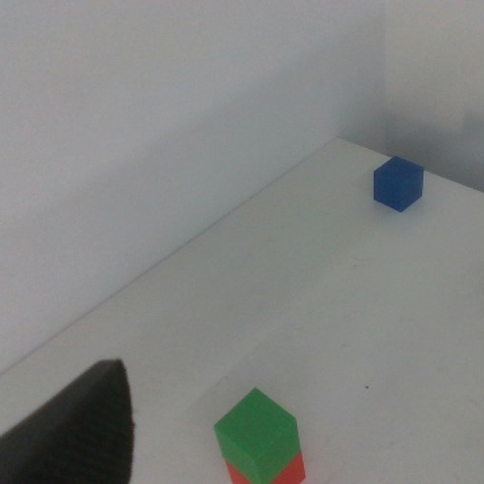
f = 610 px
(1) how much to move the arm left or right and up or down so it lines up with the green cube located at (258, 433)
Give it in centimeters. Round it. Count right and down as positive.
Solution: -4, +26
